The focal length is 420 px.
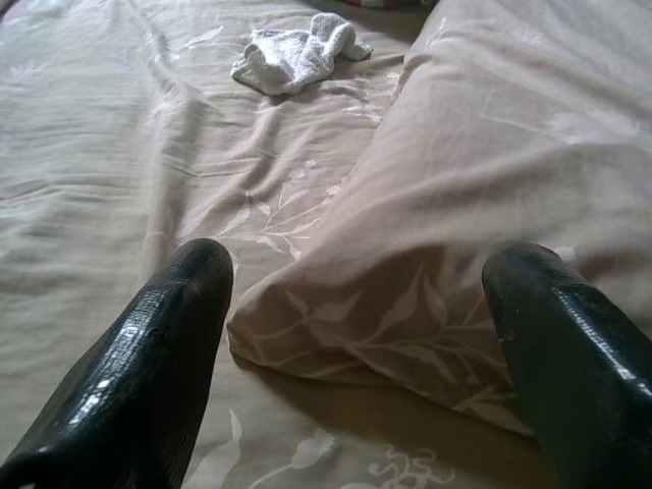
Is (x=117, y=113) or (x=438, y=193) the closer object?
(x=438, y=193)

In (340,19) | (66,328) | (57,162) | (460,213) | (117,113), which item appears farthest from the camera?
(340,19)

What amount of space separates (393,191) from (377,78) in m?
0.335

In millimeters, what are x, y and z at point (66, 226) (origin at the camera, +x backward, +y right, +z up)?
(-350, -222, 15)

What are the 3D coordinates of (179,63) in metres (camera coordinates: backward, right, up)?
(-0.537, -0.192, 0.239)

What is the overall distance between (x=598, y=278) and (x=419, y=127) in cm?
15.5

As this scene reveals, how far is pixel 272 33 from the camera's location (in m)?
0.585

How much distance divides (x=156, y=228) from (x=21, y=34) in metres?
0.477

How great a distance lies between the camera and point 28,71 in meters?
0.523

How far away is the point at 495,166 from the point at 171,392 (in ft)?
0.757

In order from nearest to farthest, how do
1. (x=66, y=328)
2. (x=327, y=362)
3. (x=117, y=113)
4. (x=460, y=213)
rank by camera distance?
(x=460, y=213), (x=327, y=362), (x=66, y=328), (x=117, y=113)

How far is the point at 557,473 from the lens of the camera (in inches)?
2.81

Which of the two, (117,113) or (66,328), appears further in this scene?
(117,113)

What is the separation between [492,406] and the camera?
0.230m

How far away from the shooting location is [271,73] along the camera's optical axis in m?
0.493

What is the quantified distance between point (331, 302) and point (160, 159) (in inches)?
10.85

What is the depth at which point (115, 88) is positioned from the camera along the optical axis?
1.636 ft

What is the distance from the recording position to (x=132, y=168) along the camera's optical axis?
0.402 m

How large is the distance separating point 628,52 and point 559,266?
352 millimetres

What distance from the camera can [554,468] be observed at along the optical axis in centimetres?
7.2

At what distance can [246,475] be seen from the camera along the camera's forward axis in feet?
0.741

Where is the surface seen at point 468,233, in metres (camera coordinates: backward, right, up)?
(-0.211, 0.074, 0.005)

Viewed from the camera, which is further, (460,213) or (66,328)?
(66,328)
